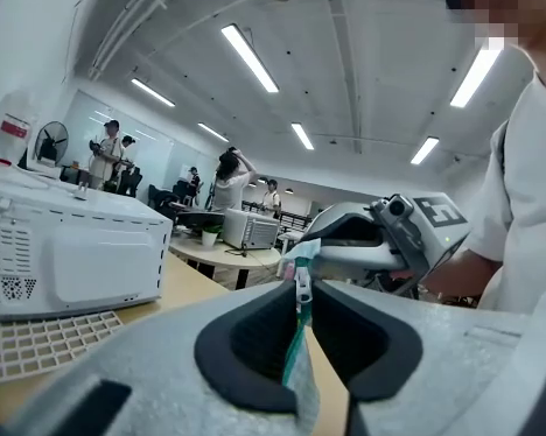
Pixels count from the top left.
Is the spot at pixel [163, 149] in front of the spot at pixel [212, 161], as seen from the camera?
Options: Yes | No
Yes
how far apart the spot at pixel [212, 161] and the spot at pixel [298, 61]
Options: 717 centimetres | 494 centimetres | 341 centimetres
494 centimetres
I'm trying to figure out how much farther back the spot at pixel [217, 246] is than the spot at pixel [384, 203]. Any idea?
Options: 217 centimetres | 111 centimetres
111 centimetres
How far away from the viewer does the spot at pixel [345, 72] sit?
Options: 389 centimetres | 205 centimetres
205 centimetres
